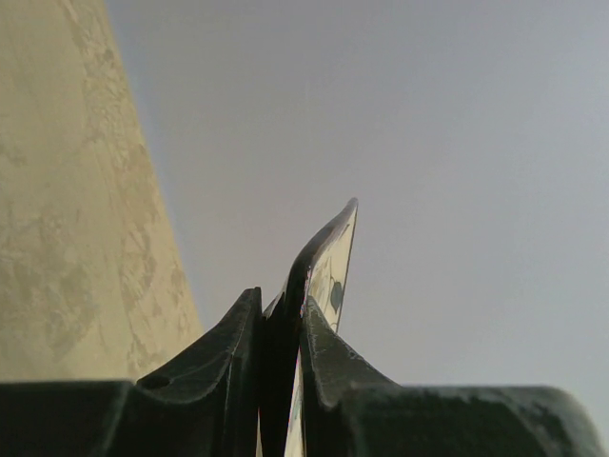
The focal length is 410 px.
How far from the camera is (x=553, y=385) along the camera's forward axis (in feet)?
2.71

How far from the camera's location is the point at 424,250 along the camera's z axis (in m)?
0.68

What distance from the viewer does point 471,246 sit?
66.6 cm

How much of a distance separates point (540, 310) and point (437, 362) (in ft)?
0.71

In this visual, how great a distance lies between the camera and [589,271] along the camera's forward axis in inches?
26.60

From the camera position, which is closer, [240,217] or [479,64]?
[479,64]

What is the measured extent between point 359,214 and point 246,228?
18.5 centimetres

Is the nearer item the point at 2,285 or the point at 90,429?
the point at 90,429

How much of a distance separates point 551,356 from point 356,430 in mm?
917

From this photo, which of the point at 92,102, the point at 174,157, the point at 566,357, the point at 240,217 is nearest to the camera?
the point at 92,102

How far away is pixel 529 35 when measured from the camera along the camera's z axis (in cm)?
50.4

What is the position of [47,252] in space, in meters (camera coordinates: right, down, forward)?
(-0.247, 0.023, 0.389)

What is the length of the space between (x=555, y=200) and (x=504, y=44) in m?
0.25

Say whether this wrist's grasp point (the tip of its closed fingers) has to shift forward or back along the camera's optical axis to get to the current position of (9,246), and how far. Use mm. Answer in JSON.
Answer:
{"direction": "forward", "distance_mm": 198}

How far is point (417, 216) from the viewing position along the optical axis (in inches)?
25.43

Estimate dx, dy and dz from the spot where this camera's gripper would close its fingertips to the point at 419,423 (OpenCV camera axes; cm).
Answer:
(1.7, -1.0, -11.7)

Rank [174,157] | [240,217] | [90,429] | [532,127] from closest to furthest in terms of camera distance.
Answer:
1. [90,429]
2. [532,127]
3. [174,157]
4. [240,217]

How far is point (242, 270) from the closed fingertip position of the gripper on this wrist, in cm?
58.7

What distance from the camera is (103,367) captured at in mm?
472

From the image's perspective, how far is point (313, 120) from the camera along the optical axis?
1.900ft

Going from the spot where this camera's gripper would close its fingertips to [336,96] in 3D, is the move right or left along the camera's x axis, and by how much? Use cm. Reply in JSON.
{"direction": "right", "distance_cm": 5.1}

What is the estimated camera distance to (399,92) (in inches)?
21.71

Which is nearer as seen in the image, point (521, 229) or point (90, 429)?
point (90, 429)

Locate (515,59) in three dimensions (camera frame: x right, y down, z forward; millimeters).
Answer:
(267, -214, 518)

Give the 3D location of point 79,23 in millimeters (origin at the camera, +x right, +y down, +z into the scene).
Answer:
(-249, -226, 449)

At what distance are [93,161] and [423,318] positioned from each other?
59.6 centimetres

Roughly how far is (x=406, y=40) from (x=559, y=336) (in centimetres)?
60.5
